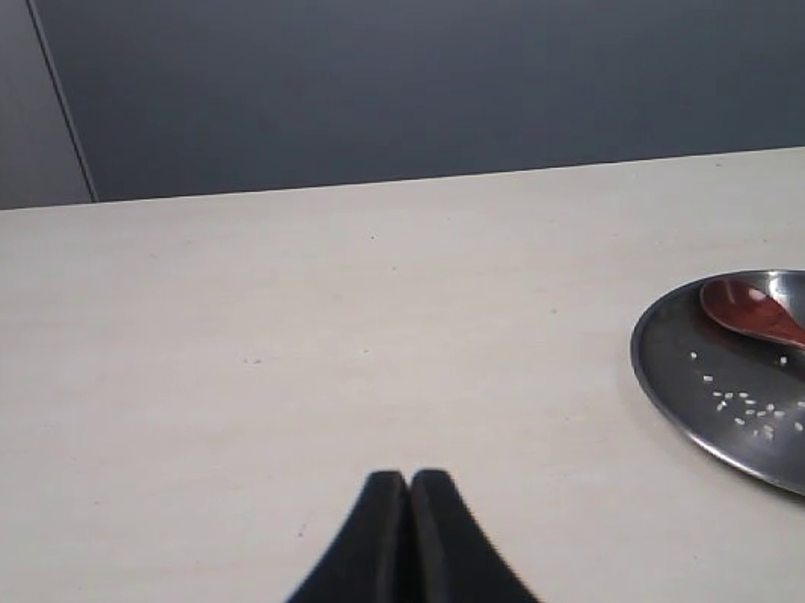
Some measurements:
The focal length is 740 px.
distance, fingertips to the spoon:
413 millimetres.
Euclidean distance to the plate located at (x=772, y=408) from fingertips:
346 millimetres.
